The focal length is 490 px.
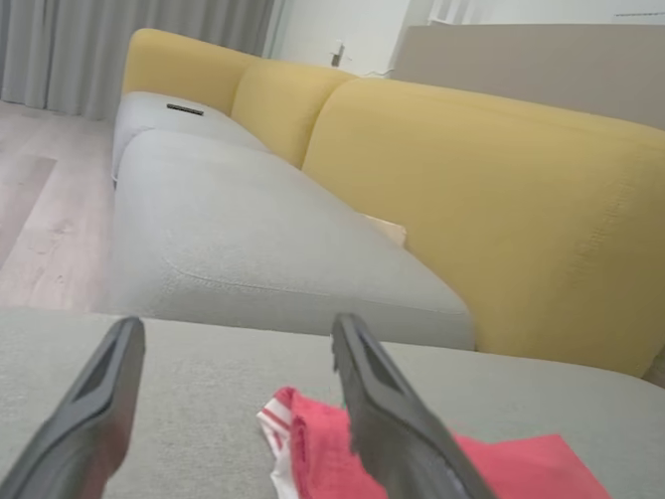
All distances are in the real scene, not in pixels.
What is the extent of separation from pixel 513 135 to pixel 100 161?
6.675 feet

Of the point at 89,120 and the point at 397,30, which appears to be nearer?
the point at 397,30

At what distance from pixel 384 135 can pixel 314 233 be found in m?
0.565

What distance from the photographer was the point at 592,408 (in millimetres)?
536

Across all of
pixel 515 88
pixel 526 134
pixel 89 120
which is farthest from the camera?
pixel 89 120

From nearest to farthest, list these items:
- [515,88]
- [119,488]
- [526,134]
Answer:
[119,488], [526,134], [515,88]

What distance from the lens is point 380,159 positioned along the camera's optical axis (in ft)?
4.349

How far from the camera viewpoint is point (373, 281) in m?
0.788

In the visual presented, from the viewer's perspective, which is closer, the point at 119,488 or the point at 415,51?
the point at 119,488

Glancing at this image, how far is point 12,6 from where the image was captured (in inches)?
115.72

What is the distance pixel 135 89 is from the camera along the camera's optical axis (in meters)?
2.707

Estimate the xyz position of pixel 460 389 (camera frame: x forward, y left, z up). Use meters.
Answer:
(0.476, -0.118, -0.132)

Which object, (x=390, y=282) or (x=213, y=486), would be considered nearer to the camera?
(x=213, y=486)

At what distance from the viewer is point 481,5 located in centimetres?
200.1

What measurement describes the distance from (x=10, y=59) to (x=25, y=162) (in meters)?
1.653

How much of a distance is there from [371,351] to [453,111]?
3.670 feet

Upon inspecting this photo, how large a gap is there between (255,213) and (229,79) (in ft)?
7.070

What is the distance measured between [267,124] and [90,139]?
1296 millimetres

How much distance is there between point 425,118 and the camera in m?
1.197

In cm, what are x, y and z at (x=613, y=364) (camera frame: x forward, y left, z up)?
(90.5, -47.1, -19.8)

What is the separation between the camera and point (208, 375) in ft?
1.183

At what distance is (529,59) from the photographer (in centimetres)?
139.5

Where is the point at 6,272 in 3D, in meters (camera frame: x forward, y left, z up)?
(1.079, 0.807, -0.053)
